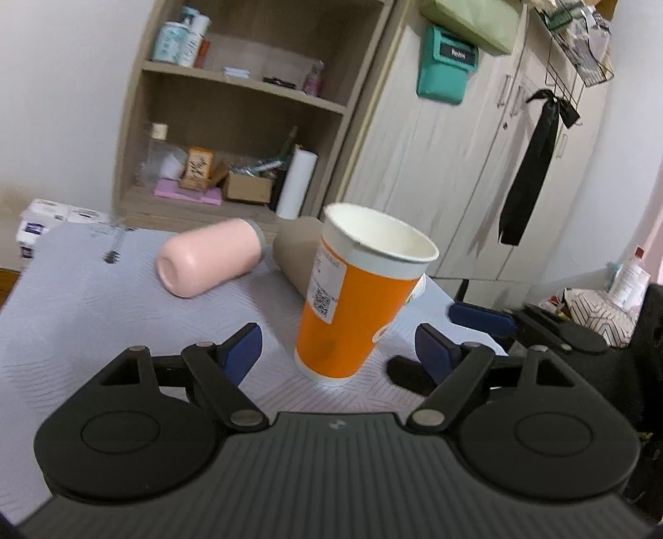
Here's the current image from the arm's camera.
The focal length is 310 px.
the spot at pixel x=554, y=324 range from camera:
7 inches
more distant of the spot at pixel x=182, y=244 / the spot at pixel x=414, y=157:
the spot at pixel x=414, y=157
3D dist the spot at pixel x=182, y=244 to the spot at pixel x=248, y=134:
27 inches
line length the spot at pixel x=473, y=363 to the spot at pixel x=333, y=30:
38 inches
